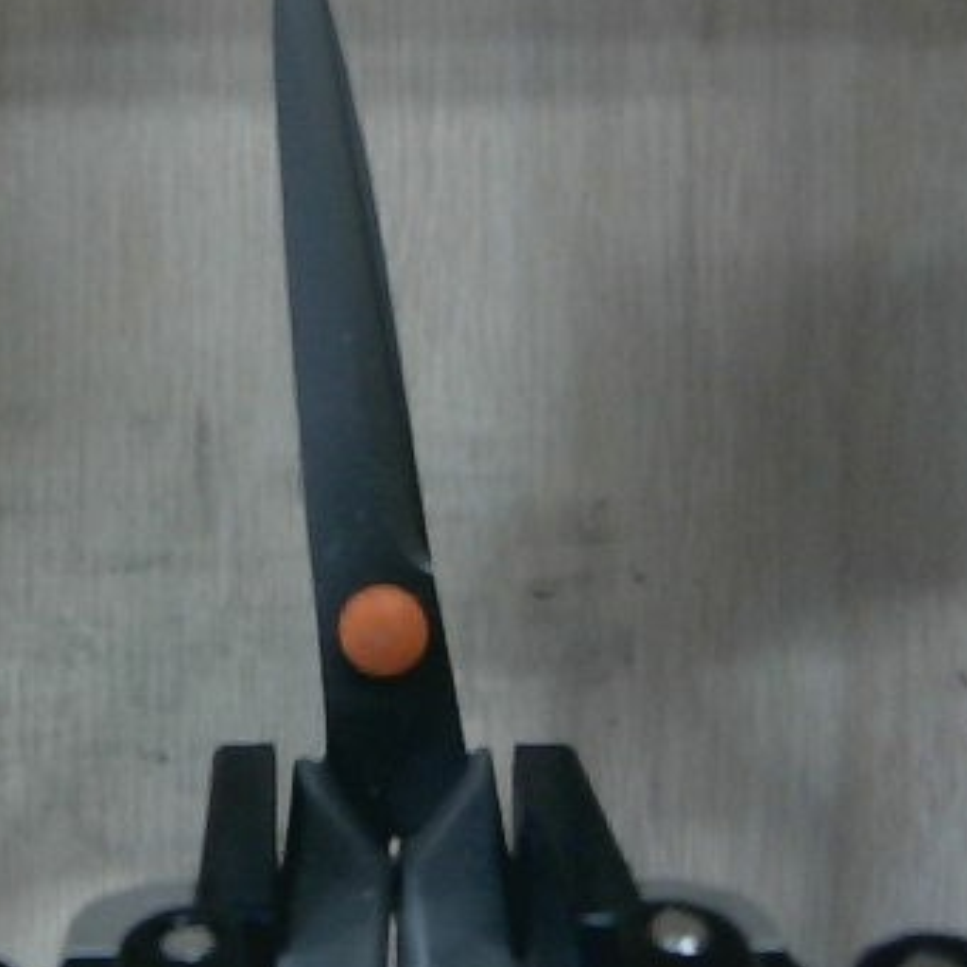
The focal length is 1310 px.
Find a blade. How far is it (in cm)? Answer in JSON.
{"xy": [392, 727], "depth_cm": 14.7}
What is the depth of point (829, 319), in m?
0.19
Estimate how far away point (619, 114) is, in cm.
19.4
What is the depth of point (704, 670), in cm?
19.3
